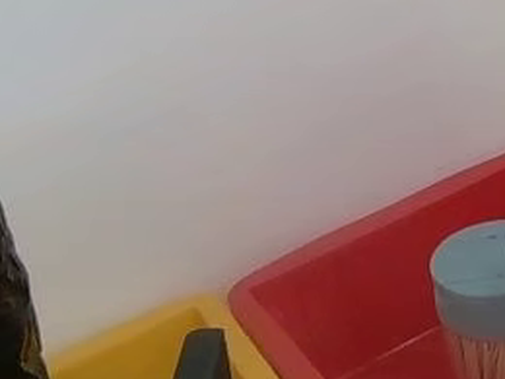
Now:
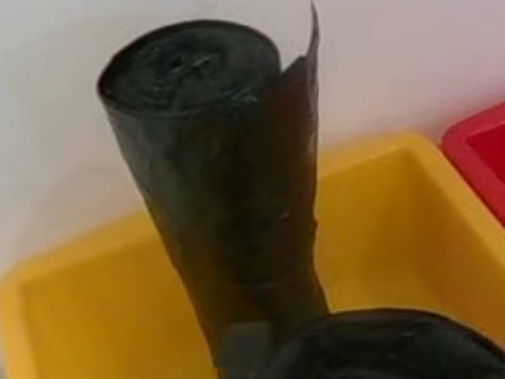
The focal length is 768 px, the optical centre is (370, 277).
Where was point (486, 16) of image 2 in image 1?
[247, 176]
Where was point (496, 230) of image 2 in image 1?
[255, 363]
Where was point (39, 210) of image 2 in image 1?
out of view
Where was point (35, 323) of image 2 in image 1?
out of view
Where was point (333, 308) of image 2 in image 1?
out of view
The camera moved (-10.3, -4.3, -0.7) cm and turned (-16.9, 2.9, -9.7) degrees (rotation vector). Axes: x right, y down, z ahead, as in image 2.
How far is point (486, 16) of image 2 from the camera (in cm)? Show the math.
In image 1: (247, 176)
Lens distortion: small
Without the rotation = (247, 176) rotated by (16.9, -2.9, 9.7) degrees = (235, -98)
Shift in x = 235 − 486 = -251 px
Pixels from centre = 235 − 370 = -135 px
Depth = (focal length × move right − pixels from centre × move ahead) ÷ shift = (768 × (-10.3) − (-135) × (-0.7)) ÷ (-251) = (-7910.4 − 94.5) ÷ (-251) = -8004.9 ÷ (-251) = 31.9 cm
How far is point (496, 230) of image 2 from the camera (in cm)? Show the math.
In image 1: (255, 363)
Lens distortion: small
Without the rotation = (255, 363) rotated by (16.9, -2.9, 9.7) degrees = (219, 111)
Shift in x = 219 − 496 = -277 px
Pixels from centre = 219 − 370 = -151 px
Depth = (focal length × move right − pixels from centre × move ahead) ÷ shift = (768 × (-10.3) − (-151) × (-0.7)) ÷ (-277) = (-7910.4 − 105.7) ÷ (-277) = -8016.1 ÷ (-277) = 28.9 cm
